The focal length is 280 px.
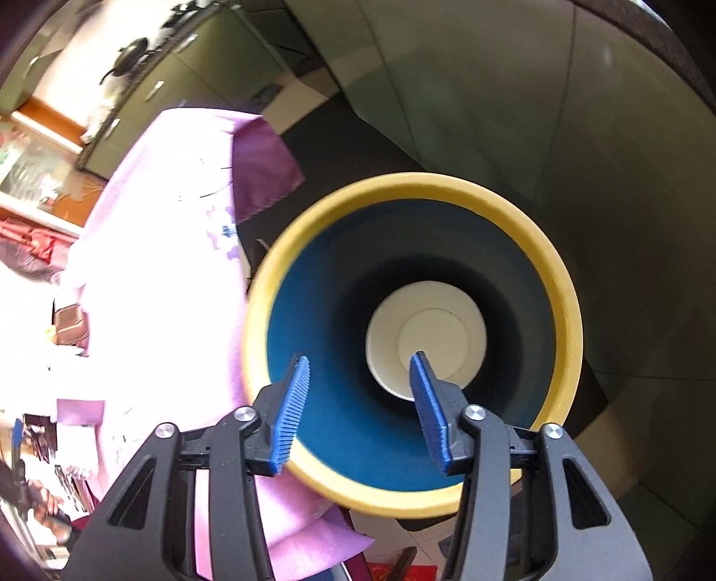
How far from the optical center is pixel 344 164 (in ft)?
3.179

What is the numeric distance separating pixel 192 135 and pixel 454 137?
483mm

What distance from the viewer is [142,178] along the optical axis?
0.281 metres

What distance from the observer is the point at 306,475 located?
149mm

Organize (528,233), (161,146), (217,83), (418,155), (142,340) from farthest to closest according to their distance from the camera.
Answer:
(217,83), (418,155), (161,146), (142,340), (528,233)

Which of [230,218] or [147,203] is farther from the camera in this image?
[230,218]

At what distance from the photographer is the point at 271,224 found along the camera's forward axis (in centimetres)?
102.1

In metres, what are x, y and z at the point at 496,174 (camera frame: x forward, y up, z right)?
(0.440, 0.231, 0.270)

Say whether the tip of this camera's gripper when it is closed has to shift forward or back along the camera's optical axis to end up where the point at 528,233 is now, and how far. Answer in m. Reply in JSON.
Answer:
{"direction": "forward", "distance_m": 0.026}

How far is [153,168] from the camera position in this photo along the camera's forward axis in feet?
0.873

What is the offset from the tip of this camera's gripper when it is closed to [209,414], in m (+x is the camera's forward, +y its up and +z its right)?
(0.071, -0.068, -0.128)

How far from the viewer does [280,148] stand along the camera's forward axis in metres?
0.503

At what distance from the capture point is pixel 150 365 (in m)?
0.184

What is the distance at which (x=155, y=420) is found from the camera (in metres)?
0.171

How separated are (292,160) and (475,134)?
387mm

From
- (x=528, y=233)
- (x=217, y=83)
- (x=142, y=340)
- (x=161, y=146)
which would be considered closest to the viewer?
(x=528, y=233)

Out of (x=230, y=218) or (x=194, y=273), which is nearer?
(x=194, y=273)

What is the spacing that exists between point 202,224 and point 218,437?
276 mm

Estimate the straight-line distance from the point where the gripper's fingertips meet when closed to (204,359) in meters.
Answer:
0.167

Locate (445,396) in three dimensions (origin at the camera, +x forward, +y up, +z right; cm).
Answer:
(8.5, -3.4, 3.0)

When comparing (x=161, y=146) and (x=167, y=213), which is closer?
(x=167, y=213)

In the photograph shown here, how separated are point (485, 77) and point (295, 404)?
420 mm

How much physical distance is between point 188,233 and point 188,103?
1633mm

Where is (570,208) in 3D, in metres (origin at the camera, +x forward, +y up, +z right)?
(0.295, 0.126, 0.313)

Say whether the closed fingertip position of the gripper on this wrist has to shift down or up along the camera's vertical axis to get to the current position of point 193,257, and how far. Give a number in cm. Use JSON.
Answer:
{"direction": "up", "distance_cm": 7.5}

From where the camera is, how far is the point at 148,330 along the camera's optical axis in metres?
0.193

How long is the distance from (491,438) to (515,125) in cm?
40.3
